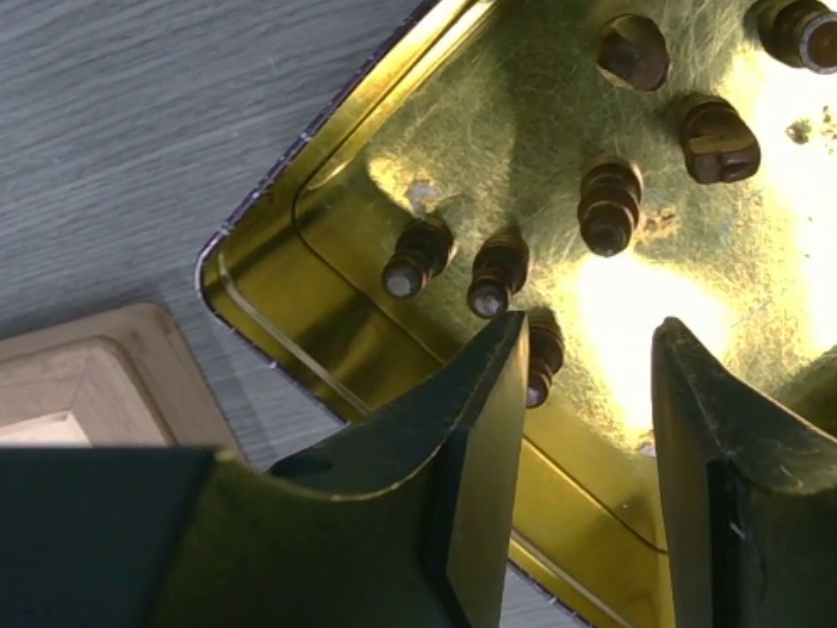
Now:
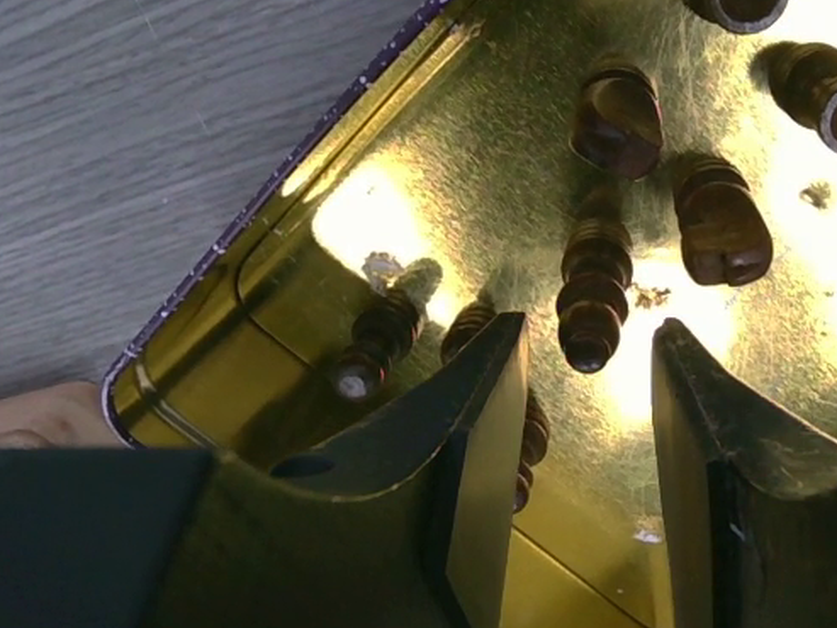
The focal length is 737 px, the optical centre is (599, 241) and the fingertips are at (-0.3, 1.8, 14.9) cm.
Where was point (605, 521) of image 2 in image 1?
[614, 444]
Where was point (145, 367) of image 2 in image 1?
[223, 255]
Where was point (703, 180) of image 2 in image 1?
[703, 108]
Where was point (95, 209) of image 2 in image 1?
[174, 142]
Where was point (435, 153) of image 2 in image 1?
[473, 90]
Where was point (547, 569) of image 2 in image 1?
[563, 487]
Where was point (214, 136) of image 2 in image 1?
[282, 77]
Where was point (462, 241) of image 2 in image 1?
[494, 170]
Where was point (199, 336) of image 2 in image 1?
[263, 241]
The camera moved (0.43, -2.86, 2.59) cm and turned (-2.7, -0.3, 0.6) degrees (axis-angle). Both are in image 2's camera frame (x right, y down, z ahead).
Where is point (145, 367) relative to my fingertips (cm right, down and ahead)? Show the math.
Match in image 1: (223, 255)
Lens distortion: small
Without the rotation = (223, 255) rotated by (2.7, 0.3, -0.6) degrees = (228, 224)
Parallax in y = 224 - 367 = -143 px
Pixels from centre = 224 - 241 = -17 px
Depth = (focal length * move down - pixels from centre * move ahead) / parallax = (737 * (-2.86) - (-17) * 2.59) / (-143) = (-2107.82 - (-44.03)) / (-143) = -2063.79 / (-143) = 14.4 cm
Right of the camera = (x - centre x) * depth / focal length = (145 - 599) * 14.4 / 737 = -8.9 cm
Down from the camera = (y - centre y) * depth / focal length = (367 - 241) * 14.4 / 737 = 2.5 cm
From the fingertips = (right, down, depth) - fingertips = (-8.9, 2.5, 14.4) - (-0.3, 1.8, 14.9) = (-8.6, 0.7, -0.5) cm
Between the fingers? no
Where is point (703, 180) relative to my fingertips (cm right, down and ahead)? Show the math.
Match in image 1: (703, 108)
Lens distortion: small
Without the rotation = (703, 108) rotated by (2.7, 0.3, -0.6) degrees = (706, 71)
Parallax in y = 71 - 180 = -109 px
Pixels from centre = 71 - 241 = -170 px
Depth = (focal length * move down - pixels from centre * move ahead) / parallax = (737 * (-2.86) - (-170) * 2.59) / (-109) = (-2107.82 - (-440.3)) / (-109) = -1667.52 / (-109) = 15.3 cm
Right of the camera = (x - centre x) * depth / focal length = (703 - 599) * 15.3 / 737 = 2.2 cm
Down from the camera = (y - centre y) * depth / focal length = (180 - 241) * 15.3 / 737 = -1.3 cm
From the fingertips = (right, down, depth) - fingertips = (2.2, -1.3, 15.3) - (-0.3, 1.8, 14.9) = (2.5, -3.1, 0.4) cm
Between the fingers? no
